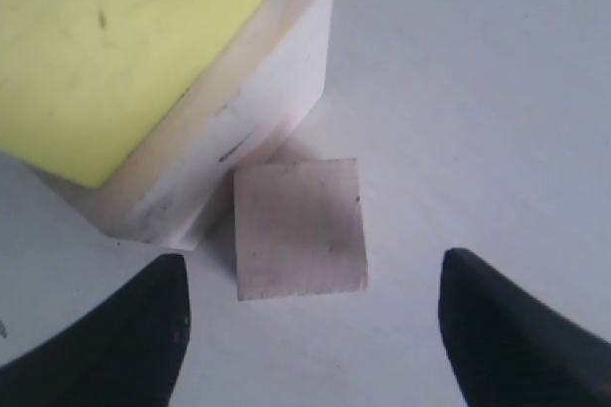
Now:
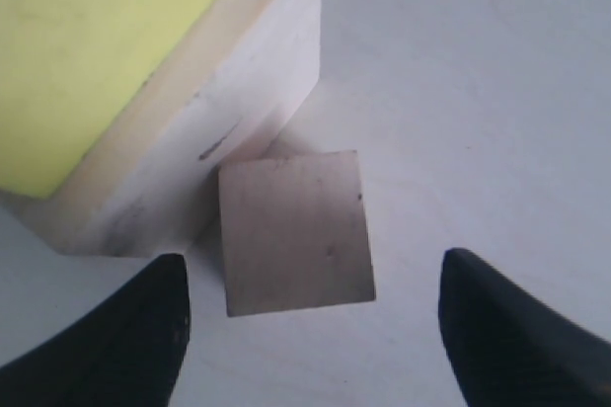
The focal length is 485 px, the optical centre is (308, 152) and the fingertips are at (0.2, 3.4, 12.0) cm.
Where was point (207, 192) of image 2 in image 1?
[221, 190]
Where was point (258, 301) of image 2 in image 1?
[265, 288]
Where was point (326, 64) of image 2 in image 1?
[329, 79]
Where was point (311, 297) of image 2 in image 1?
[312, 286]
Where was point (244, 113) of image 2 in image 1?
[258, 122]
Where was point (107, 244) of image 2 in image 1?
[141, 231]
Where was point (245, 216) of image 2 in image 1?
[256, 213]
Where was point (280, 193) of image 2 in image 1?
[288, 193]
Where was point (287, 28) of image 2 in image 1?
[301, 50]
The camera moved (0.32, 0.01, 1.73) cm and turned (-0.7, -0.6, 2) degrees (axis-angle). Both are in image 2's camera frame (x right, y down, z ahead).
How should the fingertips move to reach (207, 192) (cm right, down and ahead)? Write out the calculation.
Match in image 1: (221, 190)
Lens distortion: small
With the camera's turn undone = (221, 190) rotated by (0.7, 0.6, -2) degrees = (228, 187)
Shift in x = 228 - 207 = 21 px
Pixels from centre = 228 - 308 = -80 px
Depth = (focal length * move right - pixels from centre * move ahead) / shift = (485 * 0.32 - (-80) * 1.73) / 21 = (155.2 - (-138.4)) / 21 = 293.6 / 21 = 14.0 cm
Right of the camera = (x - centre x) * depth / focal length = (207 - 308) * 14.0 / 485 = -2.9 cm
Down from the camera = (y - centre y) * depth / focal length = (192 - 152) * 14.0 / 485 = 1.2 cm
Offset = (right, down, depth) - fingertips = (-2.9, 1.2, 14.0) - (0.2, 3.4, 12.0) = (-3.1, -2.2, 2.0) cm
Is that point where the fingertips would close? no
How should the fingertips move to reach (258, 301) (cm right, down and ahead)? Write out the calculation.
Match in image 1: (265, 288)
Lens distortion: small
With the camera's turn undone = (265, 288) rotated by (0.7, 0.6, -2) degrees = (275, 283)
Shift in y = 283 - 301 = -18 px
Pixels from centre = 283 - 152 = 131 px
Depth = (focal length * move down - pixels from centre * move ahead) / shift = (485 * 0.01 - 131 * 1.73) / (-18) = (4.85 - 226.63) / (-18) = -221.78 / (-18) = 12.3 cm
Right of the camera = (x - centre x) * depth / focal length = (258 - 308) * 12.3 / 485 = -1.3 cm
Down from the camera = (y - centre y) * depth / focal length = (301 - 152) * 12.3 / 485 = 3.8 cm
Offset = (right, down, depth) - fingertips = (-1.3, 3.8, 12.3) - (0.2, 3.4, 12.0) = (-1.5, 0.4, 0.3) cm
Is that point where the fingertips would close? yes
